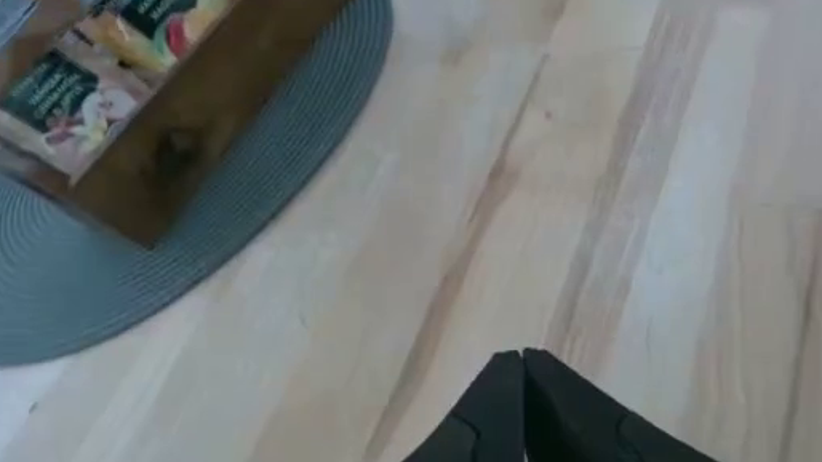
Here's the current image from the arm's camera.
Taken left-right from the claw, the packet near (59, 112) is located 0.220 meters to the left.
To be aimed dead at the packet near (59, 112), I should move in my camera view up.
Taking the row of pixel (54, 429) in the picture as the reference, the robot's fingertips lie above it.
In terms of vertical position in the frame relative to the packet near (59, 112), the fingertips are further down.
